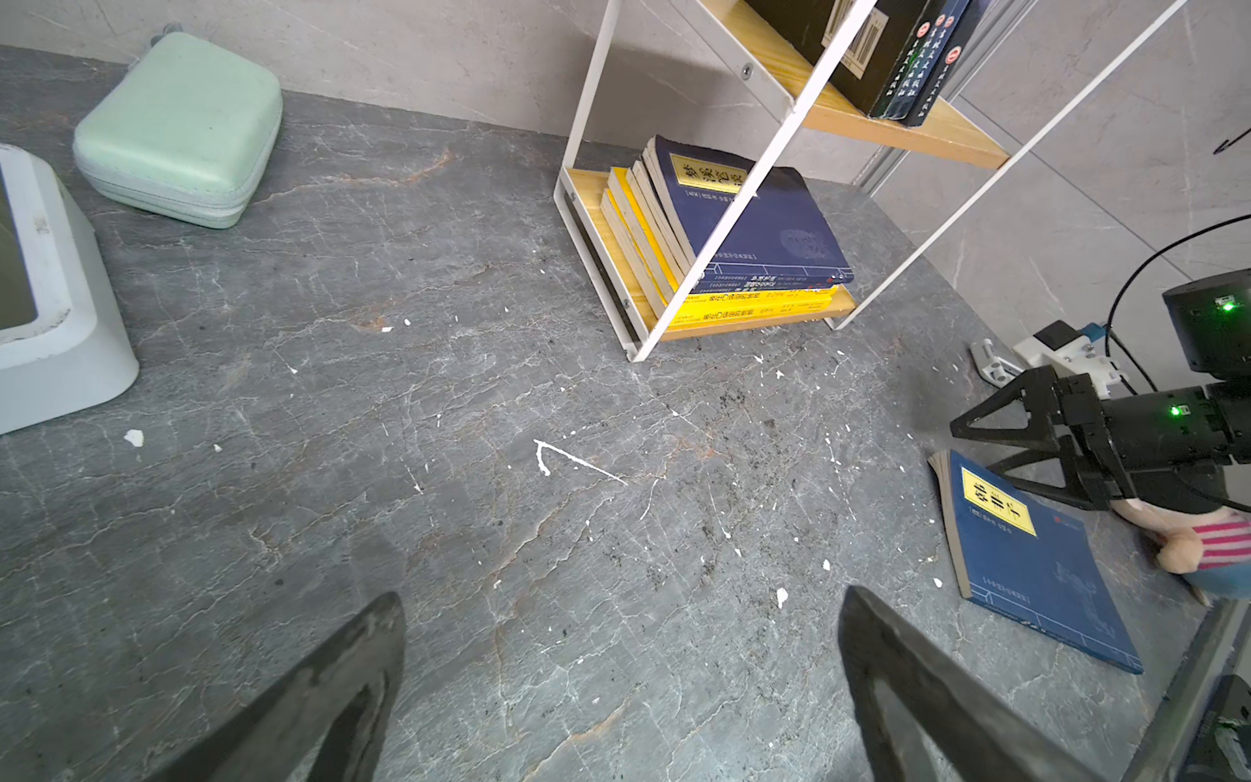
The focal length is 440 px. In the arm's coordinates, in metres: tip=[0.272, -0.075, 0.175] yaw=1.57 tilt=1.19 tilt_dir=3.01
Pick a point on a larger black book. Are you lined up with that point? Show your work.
Larger black book: pixel (883, 47)
Spot straight below the gripper: (513, 707)
Gap right in the picture ≈ 0.124 m
Gap up in the picture ≈ 0.249 m
Picture right, in the arm's axes = (cos(yaw), sin(yaw)) = (cos(1.57), sin(1.57)) = (0.001, 1.000)
Picture up, in the arm's axes = (-sin(yaw), cos(yaw)) = (-1.000, 0.001)
Move = gap right × picture right + gap up × picture up = 0.124 × (0.001, 1.000) + 0.249 × (-1.000, 0.001) = (-0.249, 0.124) m
Goal = tip + move = (0.272, -0.075) + (-0.249, 0.124) = (0.023, 0.049) m
Length of the move = √((-0.249)² + 0.124²) = 0.278 m
Lined up (within 0.02 m)? 0.278 ≥ 0.02, so no
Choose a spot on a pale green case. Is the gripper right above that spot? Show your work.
Pale green case: pixel (176, 142)
Spot straight below the gripper: (513, 707)
Gap right in the picture ≈ -0.255 m
Gap up in the picture ≈ 0.257 m
Picture right, in the arm's axes = (cos(yaw), sin(yaw)) = (cos(1.57), sin(1.57)) = (0.001, 1.000)
Picture up, in the arm's axes = (-sin(yaw), cos(yaw)) = (-1.000, 0.001)
Move = gap right × picture right + gap up × picture up = -0.255 × (0.001, 1.000) + 0.257 × (-1.000, 0.001) = (-0.257, -0.255) m
Goal = tip + move = (0.272, -0.075) + (-0.257, -0.255) = (0.015, -0.330) m
Length of the move = √((-0.257)² + (-0.255)²) = 0.362 m
Lined up (within 0.02 m)? 0.362 ≥ 0.02, so no
